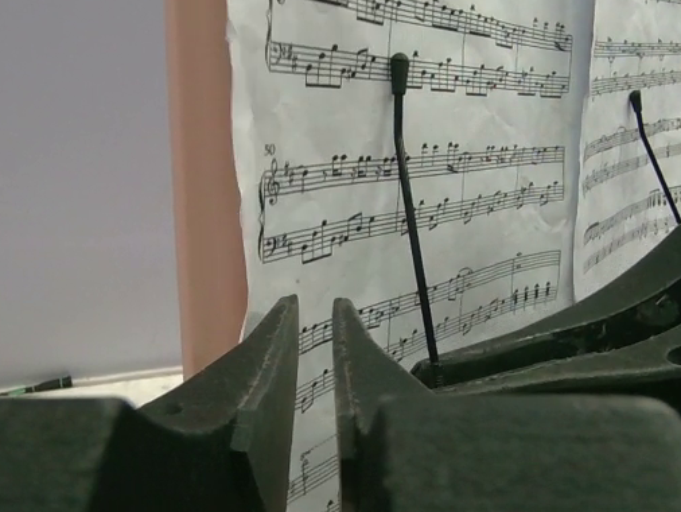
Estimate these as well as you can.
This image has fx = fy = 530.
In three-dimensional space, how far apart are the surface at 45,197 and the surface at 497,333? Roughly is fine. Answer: approx 0.55 meters
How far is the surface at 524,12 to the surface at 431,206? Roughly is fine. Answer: ~0.10 meters
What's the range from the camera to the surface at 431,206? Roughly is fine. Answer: Depth: 0.22 meters.
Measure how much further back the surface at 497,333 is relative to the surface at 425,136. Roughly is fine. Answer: The surface at 497,333 is 0.06 meters farther back.
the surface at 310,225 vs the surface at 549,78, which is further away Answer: My answer is the surface at 549,78.
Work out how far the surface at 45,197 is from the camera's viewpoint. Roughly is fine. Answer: Close to 0.60 meters.
